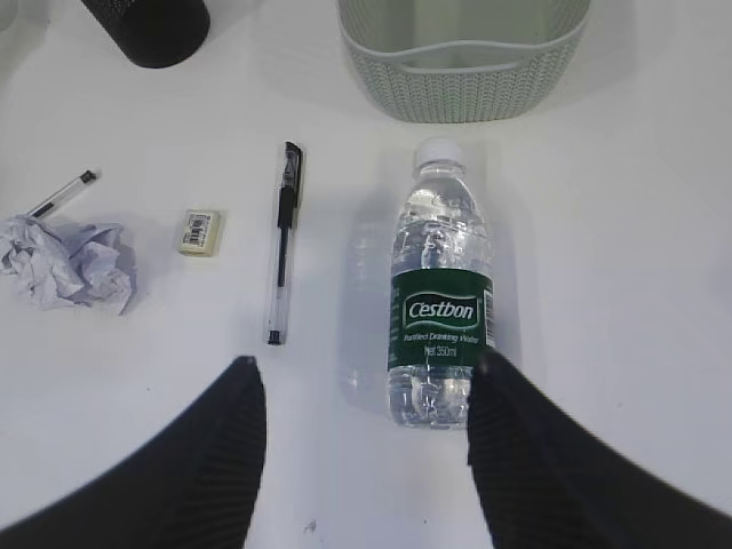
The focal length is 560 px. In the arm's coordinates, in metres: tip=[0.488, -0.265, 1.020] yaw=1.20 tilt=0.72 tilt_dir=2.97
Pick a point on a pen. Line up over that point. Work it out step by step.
Pen: at (284, 240)
Going straight down, the gripper lands at: (415, 393)
Offset right in the image ~ -0.092 m
Offset up in the image ~ 0.107 m
Image right, in the arm's axes = (cos(yaw), sin(yaw)) = (cos(1.20), sin(1.20)) = (0.362, 0.932)
Image up, in the arm's axes = (-sin(yaw), cos(yaw)) = (-0.932, 0.362)
Move = offset right * image right + offset up * image up = -0.092 * (0.362, 0.932) + 0.107 * (-0.932, 0.362) = (-0.133, -0.047) m
Target = tip + move = (0.488, -0.265) + (-0.133, -0.047) = (0.355, -0.312) m
Length of the move = sqrt((-0.133)**2 + (-0.047)**2) = 0.141 m
Already lined up (within 0.02 m)? 0.141 >= 0.02, so no
